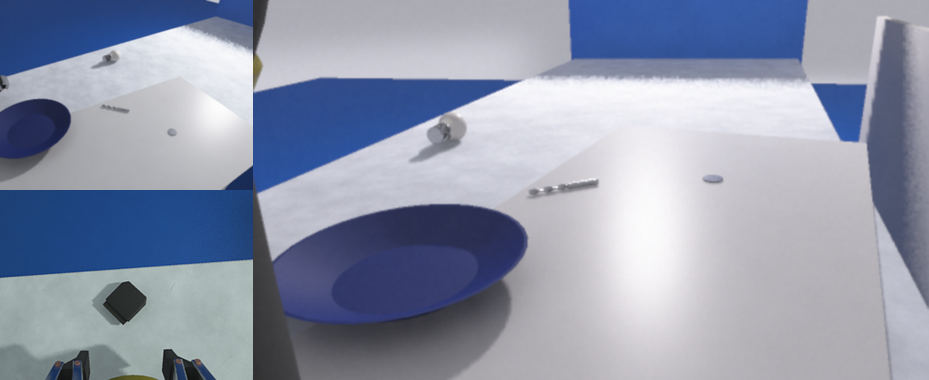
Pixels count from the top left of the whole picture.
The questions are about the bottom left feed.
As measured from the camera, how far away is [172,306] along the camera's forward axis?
210 millimetres

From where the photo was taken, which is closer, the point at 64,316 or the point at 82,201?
the point at 64,316

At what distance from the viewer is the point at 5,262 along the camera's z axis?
987 mm

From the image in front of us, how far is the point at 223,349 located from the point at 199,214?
34.91 inches

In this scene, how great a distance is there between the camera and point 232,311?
0.665 ft

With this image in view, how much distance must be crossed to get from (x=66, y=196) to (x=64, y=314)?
102.7 centimetres

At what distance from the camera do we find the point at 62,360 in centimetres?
20.5

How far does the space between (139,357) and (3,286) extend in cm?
19.4

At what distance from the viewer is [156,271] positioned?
22.3 cm

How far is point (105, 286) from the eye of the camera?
223 mm

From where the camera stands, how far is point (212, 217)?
36.77 inches

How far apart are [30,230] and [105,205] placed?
42.9cm

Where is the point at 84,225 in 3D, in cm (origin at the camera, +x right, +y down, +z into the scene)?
(-22.4, -31.1, 99.7)

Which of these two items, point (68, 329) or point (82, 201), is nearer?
point (68, 329)

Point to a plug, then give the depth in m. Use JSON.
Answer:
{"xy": [125, 302], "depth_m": 0.207}

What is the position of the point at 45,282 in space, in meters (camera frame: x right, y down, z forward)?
(-0.102, -0.003, 0.233)

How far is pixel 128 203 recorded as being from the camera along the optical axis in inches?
39.53
